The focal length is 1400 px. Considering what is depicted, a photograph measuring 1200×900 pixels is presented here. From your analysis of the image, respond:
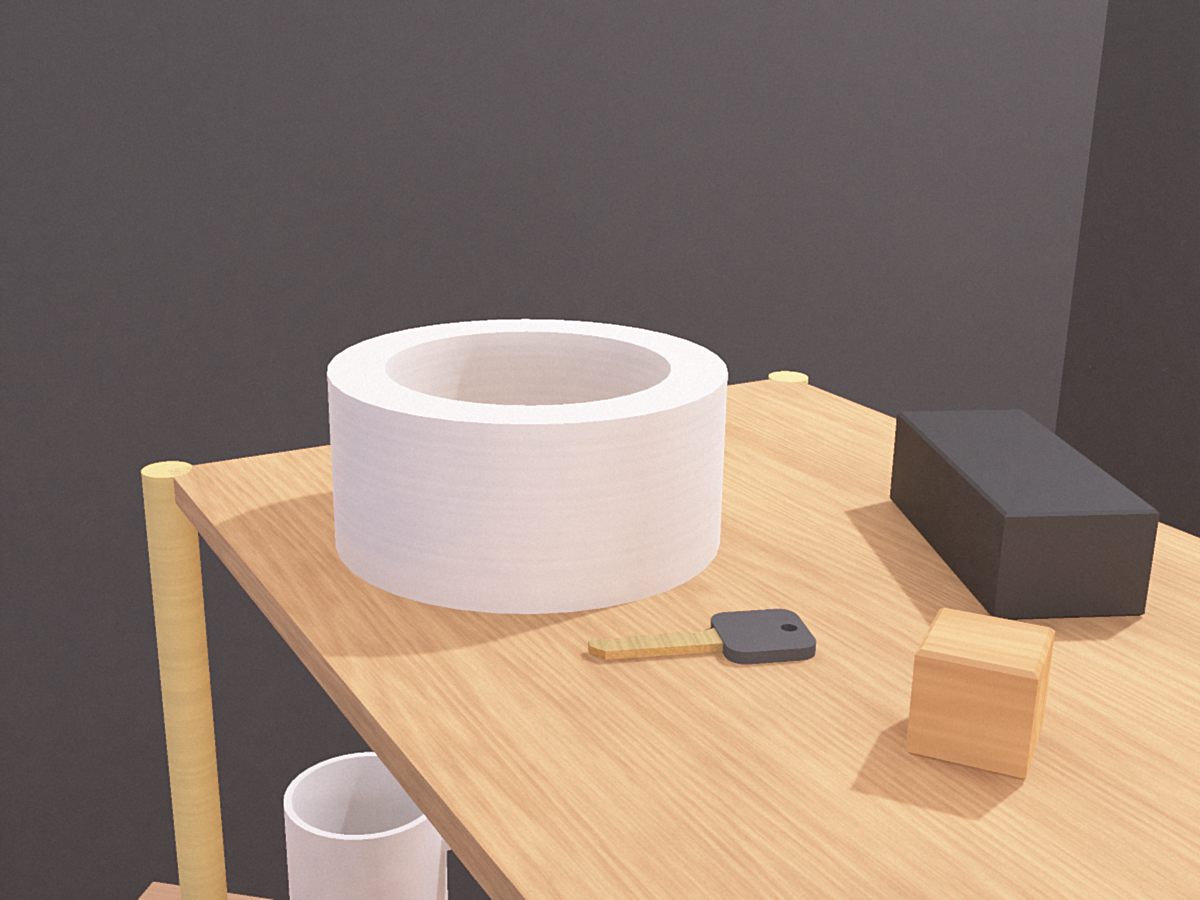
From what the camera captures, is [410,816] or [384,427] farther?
[410,816]

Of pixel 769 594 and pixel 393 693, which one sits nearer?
pixel 393 693

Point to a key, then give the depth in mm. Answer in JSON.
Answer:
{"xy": [725, 637], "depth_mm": 321}

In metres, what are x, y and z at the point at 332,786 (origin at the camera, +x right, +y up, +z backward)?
(-0.117, -0.147, -0.612)

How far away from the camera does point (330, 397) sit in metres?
0.359

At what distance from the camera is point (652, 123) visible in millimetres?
875

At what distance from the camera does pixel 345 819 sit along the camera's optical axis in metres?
0.620

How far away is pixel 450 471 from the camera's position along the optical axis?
330 mm

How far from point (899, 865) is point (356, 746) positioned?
2.661 ft

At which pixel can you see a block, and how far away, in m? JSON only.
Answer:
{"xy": [980, 692], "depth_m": 0.268}

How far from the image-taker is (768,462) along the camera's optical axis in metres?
0.449

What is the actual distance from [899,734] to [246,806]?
828 mm

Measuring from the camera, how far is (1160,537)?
39.3 centimetres

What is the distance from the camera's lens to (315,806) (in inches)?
23.91

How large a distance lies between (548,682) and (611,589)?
0.042 m

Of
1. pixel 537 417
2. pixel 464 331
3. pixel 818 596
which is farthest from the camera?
pixel 464 331

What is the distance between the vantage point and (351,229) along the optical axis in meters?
0.892

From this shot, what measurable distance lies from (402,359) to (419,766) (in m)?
0.145

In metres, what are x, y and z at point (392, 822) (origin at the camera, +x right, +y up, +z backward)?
(-0.092, -0.166, -0.624)
